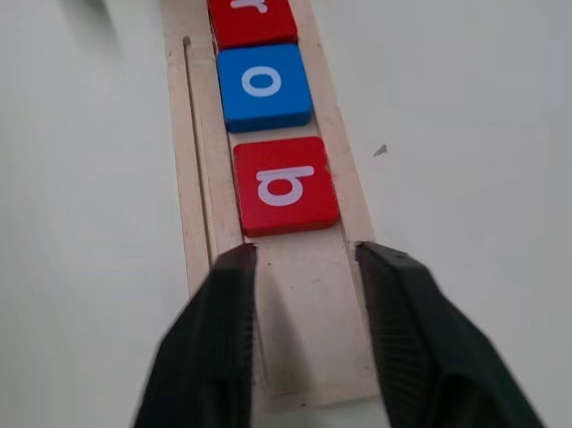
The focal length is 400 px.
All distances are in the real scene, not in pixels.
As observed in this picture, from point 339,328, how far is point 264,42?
104 millimetres

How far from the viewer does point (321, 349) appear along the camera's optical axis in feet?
0.377

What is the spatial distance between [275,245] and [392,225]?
4.2cm

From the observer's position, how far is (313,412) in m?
0.108

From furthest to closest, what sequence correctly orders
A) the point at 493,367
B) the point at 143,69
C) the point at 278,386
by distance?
the point at 143,69 > the point at 278,386 > the point at 493,367

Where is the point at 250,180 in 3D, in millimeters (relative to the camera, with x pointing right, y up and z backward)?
(-11, 11, -125)

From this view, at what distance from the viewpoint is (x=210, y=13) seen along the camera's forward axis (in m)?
0.153

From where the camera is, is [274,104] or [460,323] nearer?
[460,323]

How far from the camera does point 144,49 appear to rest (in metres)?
0.158

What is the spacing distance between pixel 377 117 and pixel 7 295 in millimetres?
144

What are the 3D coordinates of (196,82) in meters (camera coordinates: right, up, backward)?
(-0.034, 0.049, -0.148)

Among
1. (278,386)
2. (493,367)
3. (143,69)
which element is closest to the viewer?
(493,367)

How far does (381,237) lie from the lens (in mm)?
136

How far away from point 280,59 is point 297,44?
1.3cm

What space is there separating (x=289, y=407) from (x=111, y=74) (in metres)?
0.136

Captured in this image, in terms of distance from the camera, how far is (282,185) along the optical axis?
125mm

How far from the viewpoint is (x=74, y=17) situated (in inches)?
6.40

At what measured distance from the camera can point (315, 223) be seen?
123 mm

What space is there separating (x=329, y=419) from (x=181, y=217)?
76 mm

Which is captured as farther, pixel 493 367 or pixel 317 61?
pixel 317 61

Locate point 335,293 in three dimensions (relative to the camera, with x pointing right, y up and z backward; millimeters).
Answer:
(15, -25, -122)

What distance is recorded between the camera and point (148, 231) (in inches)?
5.19

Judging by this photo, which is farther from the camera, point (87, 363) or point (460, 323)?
point (87, 363)
